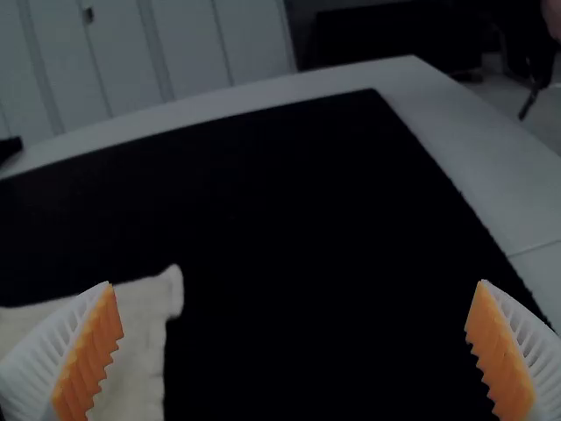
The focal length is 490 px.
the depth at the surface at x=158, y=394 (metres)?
Roughly 0.33 m.
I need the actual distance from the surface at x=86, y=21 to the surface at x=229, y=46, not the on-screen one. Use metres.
Roughly 1.13 m.
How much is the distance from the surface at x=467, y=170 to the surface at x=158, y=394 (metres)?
Roughly 0.45 m.
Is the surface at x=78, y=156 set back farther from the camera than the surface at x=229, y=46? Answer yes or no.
No.
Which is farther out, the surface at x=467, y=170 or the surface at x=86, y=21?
The surface at x=86, y=21.
